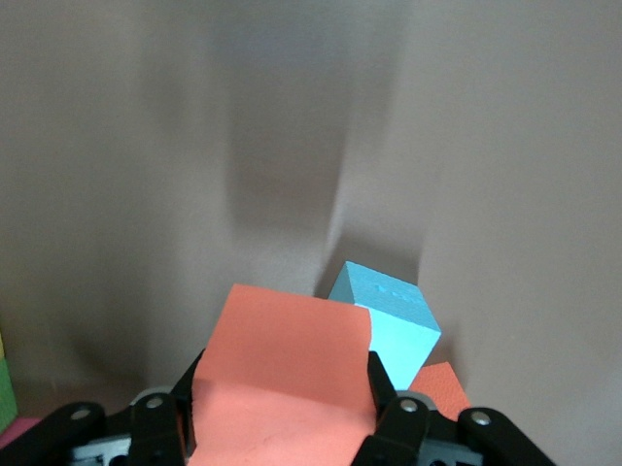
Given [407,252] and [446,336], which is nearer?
[407,252]

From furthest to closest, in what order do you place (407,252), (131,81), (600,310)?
1. (600,310)
2. (407,252)
3. (131,81)

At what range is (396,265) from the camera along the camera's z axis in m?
0.274

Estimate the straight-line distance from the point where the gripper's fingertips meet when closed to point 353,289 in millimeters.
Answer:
83

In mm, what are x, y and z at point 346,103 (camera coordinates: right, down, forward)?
(20, -83, 233)

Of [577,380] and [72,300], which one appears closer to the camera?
[72,300]

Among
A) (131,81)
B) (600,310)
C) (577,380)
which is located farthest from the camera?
(577,380)

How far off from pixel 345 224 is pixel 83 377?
0.812 feet

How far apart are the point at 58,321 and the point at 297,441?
25.3cm

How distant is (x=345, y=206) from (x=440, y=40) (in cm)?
11.5

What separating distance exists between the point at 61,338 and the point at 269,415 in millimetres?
255

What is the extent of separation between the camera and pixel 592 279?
0.926ft

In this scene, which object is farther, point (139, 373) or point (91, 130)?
point (139, 373)

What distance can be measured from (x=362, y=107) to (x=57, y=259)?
0.777ft

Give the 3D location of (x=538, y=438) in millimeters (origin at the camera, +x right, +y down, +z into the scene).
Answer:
(205, 184, 341)

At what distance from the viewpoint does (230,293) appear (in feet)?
0.514

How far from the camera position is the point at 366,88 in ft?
0.755

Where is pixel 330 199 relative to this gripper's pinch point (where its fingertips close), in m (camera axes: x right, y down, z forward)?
(0.022, -0.088, 0.091)

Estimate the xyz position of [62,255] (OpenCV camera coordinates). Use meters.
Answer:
(-0.179, 0.013, 0.266)

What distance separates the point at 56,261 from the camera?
26.7 centimetres

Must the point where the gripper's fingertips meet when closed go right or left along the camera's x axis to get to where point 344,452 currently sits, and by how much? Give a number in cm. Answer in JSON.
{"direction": "right", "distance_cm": 2.0}

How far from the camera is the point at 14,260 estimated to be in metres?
0.266

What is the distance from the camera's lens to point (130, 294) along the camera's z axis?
10.95 inches

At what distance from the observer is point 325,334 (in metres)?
0.141

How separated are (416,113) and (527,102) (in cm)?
7.0

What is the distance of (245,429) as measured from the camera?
11.7 centimetres

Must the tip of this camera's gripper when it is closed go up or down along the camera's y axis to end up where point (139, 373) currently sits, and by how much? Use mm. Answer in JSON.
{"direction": "down", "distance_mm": 49}
